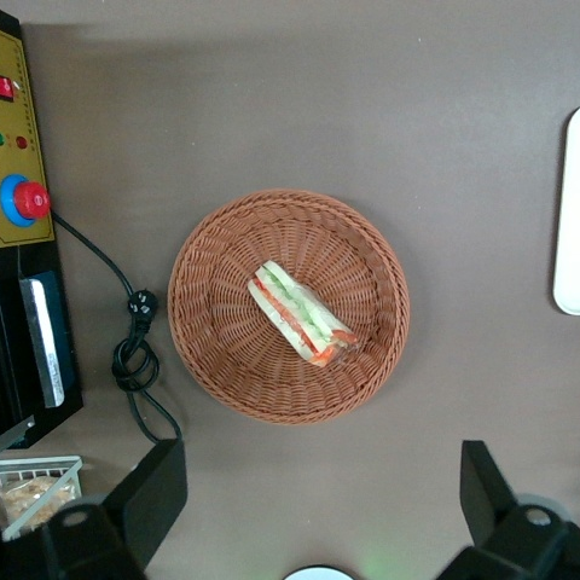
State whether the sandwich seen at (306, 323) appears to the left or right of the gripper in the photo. left
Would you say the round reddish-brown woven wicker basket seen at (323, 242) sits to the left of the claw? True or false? true
